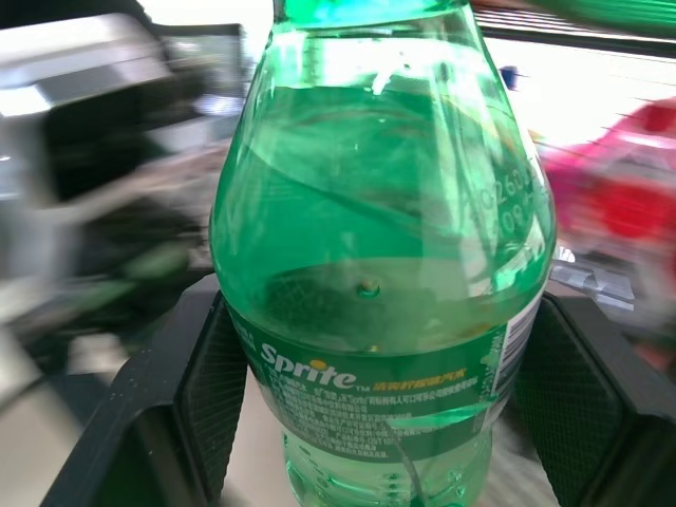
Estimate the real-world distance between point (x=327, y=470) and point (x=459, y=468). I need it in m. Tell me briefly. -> roughly 0.026 m
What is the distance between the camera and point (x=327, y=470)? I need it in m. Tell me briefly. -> 0.077 m.
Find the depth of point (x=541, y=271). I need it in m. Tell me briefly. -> Looks like 0.062 m.
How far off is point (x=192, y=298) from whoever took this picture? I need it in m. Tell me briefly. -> About 0.073 m.
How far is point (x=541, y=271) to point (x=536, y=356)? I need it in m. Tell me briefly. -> Approximately 0.020 m.
